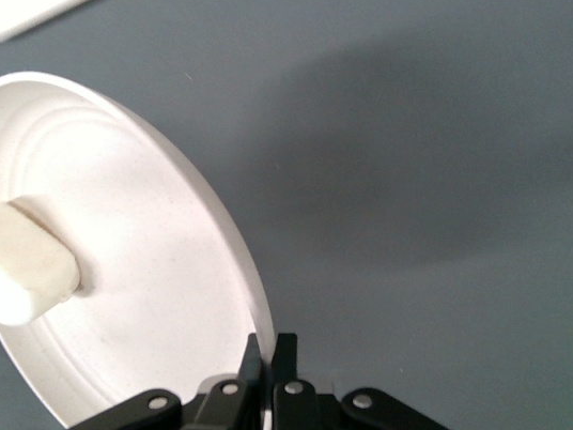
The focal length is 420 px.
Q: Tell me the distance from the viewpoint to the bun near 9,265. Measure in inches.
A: roughly 7.0 inches
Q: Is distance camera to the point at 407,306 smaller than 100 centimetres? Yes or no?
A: yes
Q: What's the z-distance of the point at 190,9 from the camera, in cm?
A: roughly 33.2 centimetres
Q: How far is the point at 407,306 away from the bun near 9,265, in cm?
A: roughly 37.7 centimetres
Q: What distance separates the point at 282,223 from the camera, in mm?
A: roughly 419 millimetres
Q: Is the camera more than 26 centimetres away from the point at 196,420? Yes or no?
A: no
